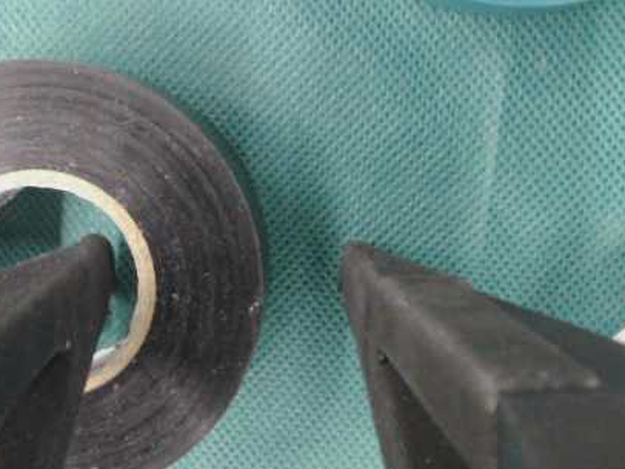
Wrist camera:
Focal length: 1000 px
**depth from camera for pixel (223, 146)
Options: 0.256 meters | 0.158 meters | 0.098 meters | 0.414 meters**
0.158 meters

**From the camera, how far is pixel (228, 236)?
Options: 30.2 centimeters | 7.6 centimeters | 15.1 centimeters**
15.1 centimeters

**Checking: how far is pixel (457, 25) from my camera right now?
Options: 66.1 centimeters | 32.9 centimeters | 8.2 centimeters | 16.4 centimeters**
16.4 centimeters

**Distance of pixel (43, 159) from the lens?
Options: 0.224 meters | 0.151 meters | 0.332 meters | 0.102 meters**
0.151 meters

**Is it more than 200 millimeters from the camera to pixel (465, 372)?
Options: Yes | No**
No

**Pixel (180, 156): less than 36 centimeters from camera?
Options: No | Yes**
Yes

